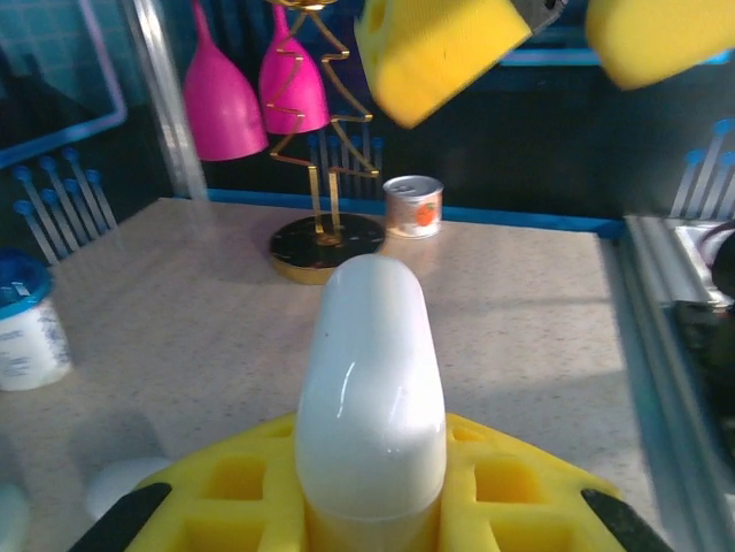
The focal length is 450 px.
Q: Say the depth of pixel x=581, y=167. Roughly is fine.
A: 24 in
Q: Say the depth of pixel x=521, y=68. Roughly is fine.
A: 23 in
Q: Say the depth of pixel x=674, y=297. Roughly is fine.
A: 19 in
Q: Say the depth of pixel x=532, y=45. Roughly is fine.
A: 22 in
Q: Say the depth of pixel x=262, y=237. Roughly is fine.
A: 25 in
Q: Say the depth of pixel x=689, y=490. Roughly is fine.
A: 12 in
